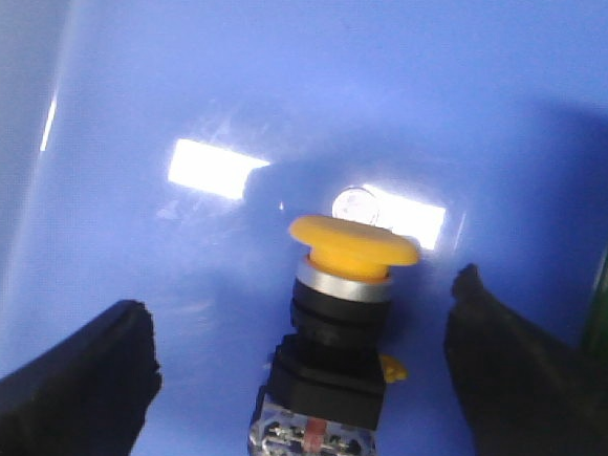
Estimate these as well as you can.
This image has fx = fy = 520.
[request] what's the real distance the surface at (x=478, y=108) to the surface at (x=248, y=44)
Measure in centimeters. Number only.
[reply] 7.7
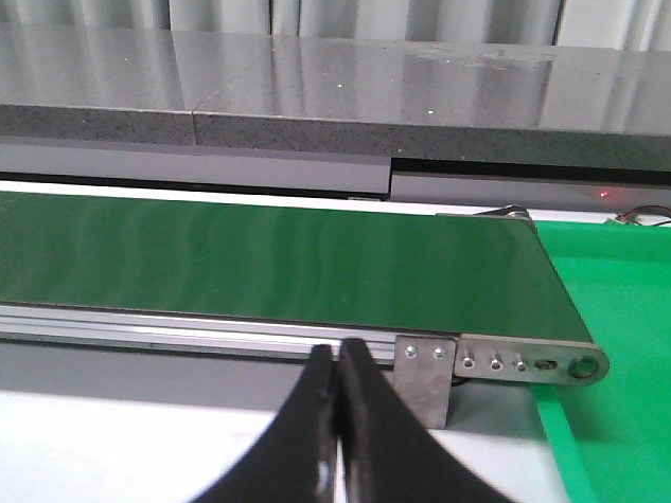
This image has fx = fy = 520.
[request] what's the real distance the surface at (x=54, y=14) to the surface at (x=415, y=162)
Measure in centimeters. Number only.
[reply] 84.9
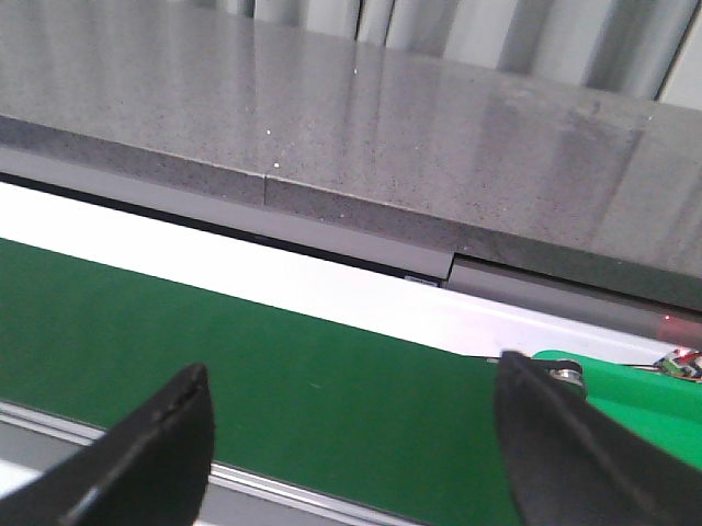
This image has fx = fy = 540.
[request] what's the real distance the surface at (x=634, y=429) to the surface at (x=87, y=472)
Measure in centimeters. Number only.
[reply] 49.5
